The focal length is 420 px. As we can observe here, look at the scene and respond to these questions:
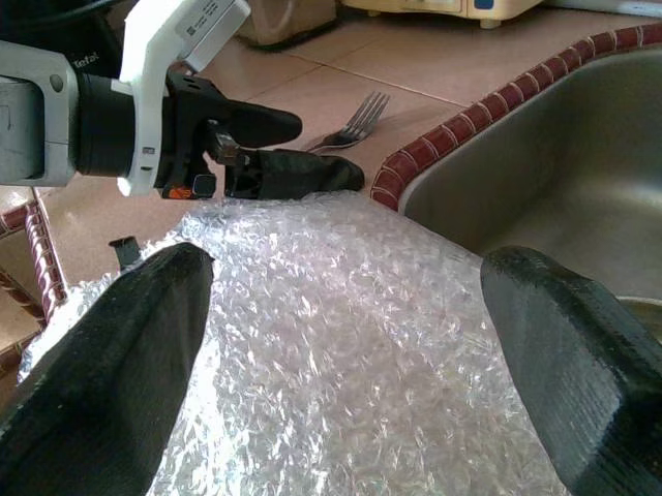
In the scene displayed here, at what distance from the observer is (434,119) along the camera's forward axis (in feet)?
1.01

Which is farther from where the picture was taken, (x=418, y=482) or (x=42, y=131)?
(x=42, y=131)

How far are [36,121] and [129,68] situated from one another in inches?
1.84

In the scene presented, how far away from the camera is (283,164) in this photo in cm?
22.2

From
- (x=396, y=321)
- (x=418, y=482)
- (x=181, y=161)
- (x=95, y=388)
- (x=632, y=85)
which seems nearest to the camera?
(x=95, y=388)

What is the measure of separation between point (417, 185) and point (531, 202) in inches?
6.69

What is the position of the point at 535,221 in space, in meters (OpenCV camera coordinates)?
(0.196, -0.019, 0.392)

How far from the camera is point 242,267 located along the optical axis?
18.7cm

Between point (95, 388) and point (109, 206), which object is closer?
point (95, 388)

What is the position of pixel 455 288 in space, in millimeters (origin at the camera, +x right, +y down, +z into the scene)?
(46, 17, 149)

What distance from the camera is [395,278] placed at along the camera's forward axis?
159 mm

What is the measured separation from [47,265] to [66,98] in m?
0.15

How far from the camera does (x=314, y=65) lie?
43.8 cm

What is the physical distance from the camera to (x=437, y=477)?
0.11 meters

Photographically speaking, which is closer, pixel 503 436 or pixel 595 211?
pixel 503 436

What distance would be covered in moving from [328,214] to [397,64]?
0.849ft

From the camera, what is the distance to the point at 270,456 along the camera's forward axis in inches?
4.80

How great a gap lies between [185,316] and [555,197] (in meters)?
0.41

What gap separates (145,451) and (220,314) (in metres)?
0.10

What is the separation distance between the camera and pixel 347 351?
0.468 ft

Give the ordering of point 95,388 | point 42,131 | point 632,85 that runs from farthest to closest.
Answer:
point 632,85
point 42,131
point 95,388

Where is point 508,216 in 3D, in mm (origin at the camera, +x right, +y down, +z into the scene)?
(161, -22, 369)

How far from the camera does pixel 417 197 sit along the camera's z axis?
10.93 inches
